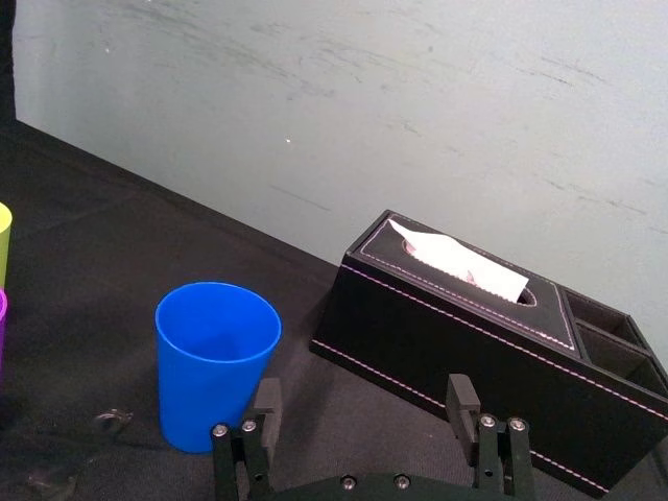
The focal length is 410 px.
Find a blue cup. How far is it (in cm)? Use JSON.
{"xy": [219, 331], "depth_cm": 25.1}
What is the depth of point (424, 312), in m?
0.288
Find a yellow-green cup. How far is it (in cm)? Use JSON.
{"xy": [5, 214], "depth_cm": 22.9}
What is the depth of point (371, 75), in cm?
63.0
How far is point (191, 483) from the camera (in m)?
0.217
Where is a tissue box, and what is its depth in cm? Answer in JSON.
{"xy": [555, 359], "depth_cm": 26.7}
